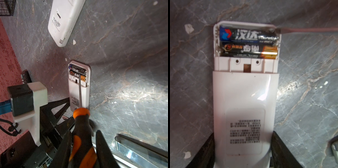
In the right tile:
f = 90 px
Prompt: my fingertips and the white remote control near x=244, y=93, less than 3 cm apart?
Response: no

